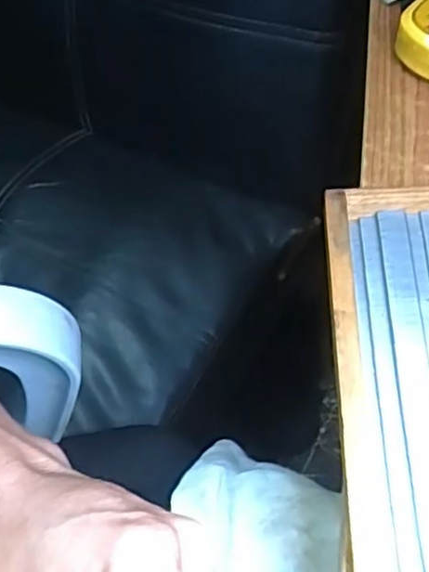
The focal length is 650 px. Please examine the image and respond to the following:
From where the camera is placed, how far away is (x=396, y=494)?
0.945 feet

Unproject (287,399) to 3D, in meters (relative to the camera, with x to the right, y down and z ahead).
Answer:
(0.115, 0.178, 1.016)

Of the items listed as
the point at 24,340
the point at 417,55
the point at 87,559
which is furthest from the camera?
the point at 24,340

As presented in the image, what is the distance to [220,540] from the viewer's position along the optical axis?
0.458 m

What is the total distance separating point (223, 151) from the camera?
858mm

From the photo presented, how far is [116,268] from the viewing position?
2.648 feet

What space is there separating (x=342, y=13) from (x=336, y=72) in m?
0.065

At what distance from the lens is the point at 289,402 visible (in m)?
1.015

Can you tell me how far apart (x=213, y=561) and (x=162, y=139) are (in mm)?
595

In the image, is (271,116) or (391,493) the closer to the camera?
(391,493)

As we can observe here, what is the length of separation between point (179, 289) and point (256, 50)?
0.295 meters

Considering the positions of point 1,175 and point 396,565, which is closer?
point 396,565

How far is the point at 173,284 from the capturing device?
79.4cm

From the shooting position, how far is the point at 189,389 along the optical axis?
29.63 inches

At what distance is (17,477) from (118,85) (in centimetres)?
73.2

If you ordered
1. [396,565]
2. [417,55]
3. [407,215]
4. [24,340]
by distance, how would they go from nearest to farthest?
[396,565], [407,215], [417,55], [24,340]

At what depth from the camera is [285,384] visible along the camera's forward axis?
1.012 metres

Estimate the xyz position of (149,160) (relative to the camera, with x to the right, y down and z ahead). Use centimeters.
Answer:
(-8.9, -17.3, 90.3)

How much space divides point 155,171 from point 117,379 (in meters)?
0.300

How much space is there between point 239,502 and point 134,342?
322 millimetres

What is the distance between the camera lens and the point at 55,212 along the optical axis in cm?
87.7

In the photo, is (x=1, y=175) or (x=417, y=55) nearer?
(x=417, y=55)

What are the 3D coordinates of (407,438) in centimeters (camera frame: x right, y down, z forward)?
(9.0, 7.1, 29.7)
